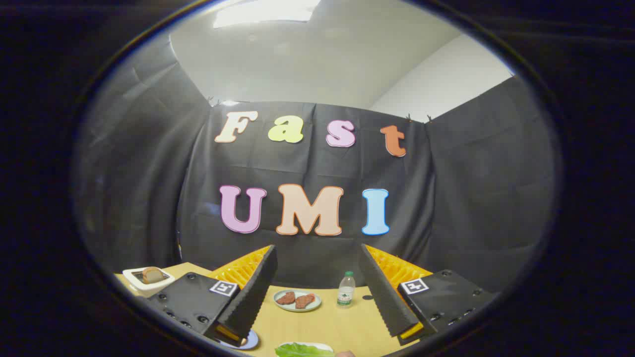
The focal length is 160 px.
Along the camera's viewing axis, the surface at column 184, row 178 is 79 centimeters out.
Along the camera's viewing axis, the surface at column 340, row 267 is 77 centimeters out.
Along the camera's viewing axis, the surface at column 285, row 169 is 88 centimeters out.
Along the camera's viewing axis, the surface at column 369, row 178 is 89 centimeters out.
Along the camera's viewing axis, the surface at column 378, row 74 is 155 centimeters out.
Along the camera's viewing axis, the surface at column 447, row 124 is 78 centimeters out.
